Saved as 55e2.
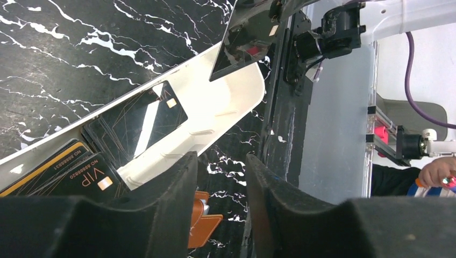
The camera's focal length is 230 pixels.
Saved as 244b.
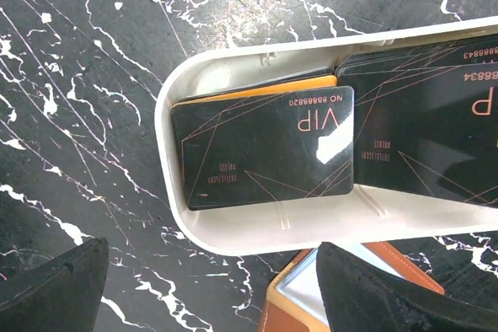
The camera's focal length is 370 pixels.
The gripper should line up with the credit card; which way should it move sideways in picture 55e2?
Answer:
left
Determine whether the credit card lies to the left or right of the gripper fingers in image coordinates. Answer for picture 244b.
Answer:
right
